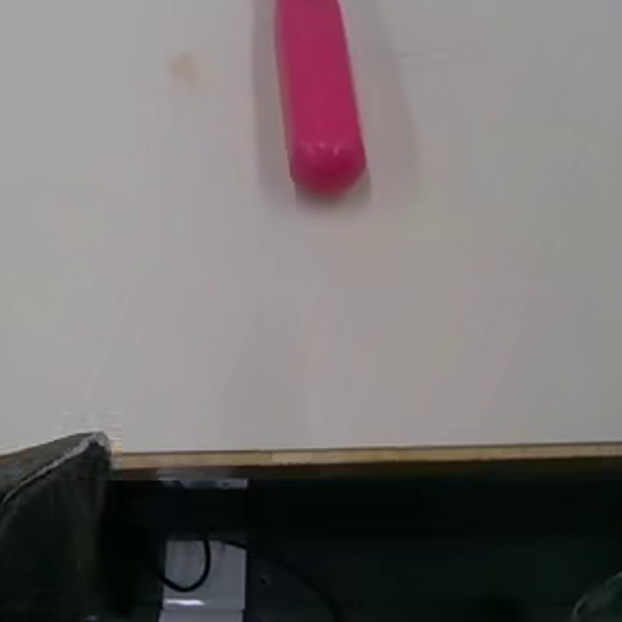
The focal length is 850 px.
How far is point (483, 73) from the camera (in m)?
0.253
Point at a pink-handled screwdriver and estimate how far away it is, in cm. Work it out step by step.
Location: (324, 151)
Edges: (276, 34), (342, 23)
Span in the image = sqrt((342 - 276)^2 + (34 - 23)^2) = 67 px
Actual span: about 1.8 cm
Depth = focal length * actual span / span in the image = 850 * 1.8 / 67 = 22.8 cm
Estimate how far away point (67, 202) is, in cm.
23.5
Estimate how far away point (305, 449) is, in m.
0.215
